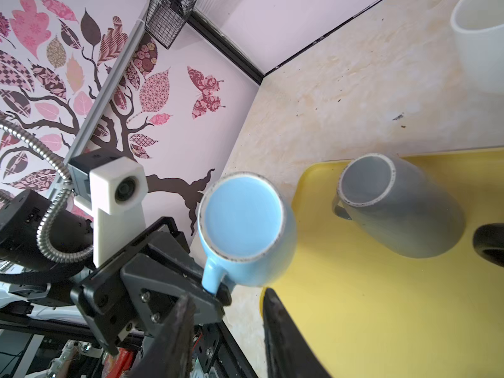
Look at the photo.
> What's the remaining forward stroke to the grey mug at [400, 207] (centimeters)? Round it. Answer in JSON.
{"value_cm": 8}
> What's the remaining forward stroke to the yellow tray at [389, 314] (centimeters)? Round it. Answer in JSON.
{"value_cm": 8}
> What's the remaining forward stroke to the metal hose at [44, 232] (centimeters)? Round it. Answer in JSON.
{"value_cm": 7}
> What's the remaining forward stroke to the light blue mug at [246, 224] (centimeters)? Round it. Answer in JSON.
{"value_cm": 5}
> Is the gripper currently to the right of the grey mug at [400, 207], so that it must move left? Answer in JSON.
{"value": false}
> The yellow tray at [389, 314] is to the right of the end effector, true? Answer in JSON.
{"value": true}
